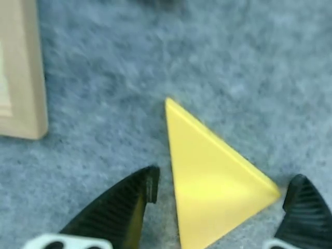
What's the range from the camera to the yellow triangle at (x=212, y=177)?
a. 22.8 centimeters b. 4.9 centimeters c. 10.6 centimeters
=> c
Tell me the distance between the yellow triangle at (x=212, y=177) and the spot at pixel (x=199, y=19).
a. 6.6 centimeters b. 3.4 centimeters
=> a
how far away is the spot at pixel (x=321, y=152) from the spot at pixel (x=6, y=184)
a. 7.4 centimeters b. 15.7 centimeters
=> b
i need the depth for the spot at pixel (x=256, y=30)
a. 8.5 centimeters b. 15.9 centimeters c. 29.7 centimeters
=> a
If you measured from the camera, how much farther would the spot at pixel (x=6, y=184) be than the spot at pixel (x=92, y=54)?
a. 3.2 centimeters b. 0.6 centimeters c. 1.0 centimeters d. 1.8 centimeters
=> a
Can you tell if the spot at pixel (x=321, y=152) is more than 19 centimeters away from the camera?
a. Yes b. No
=> b
How far is the spot at pixel (x=174, y=149) from where the picture was taken?
a. 10.1 centimeters b. 18.6 centimeters
=> a
If I drew a straight line from the spot at pixel (x=92, y=54) to the spot at pixel (x=256, y=30), how long would it be?
a. 3.5 centimeters b. 11.2 centimeters c. 20.2 centimeters d. 6.3 centimeters
=> d
